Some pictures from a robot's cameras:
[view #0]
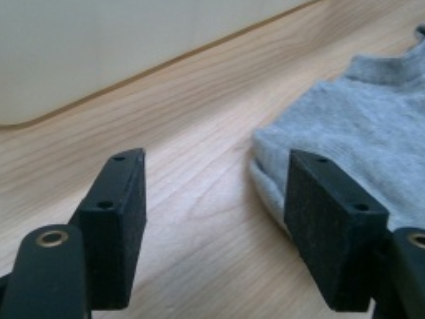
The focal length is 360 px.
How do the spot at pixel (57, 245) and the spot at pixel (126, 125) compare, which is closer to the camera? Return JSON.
{"result": "spot at pixel (57, 245)"}
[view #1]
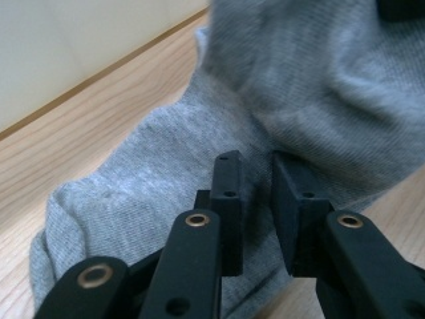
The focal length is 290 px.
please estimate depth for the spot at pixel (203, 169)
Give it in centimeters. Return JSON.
{"result_cm": 10.0}
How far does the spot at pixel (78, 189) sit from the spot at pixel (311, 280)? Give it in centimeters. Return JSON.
{"result_cm": 8.5}
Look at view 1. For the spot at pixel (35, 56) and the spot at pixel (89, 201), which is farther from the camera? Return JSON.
{"result": "spot at pixel (35, 56)"}
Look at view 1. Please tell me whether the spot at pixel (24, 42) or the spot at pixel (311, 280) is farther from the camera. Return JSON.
{"result": "spot at pixel (24, 42)"}
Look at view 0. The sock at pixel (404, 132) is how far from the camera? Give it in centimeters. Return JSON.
{"result_cm": 17.5}
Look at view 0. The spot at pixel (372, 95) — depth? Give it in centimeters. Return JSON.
{"result_cm": 19.2}
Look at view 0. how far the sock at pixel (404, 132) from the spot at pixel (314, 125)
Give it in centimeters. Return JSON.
{"result_cm": 4.1}
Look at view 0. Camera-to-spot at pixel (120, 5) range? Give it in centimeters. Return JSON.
{"result_cm": 14.0}
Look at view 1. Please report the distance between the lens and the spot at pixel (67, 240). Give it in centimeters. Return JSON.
{"result_cm": 9.2}
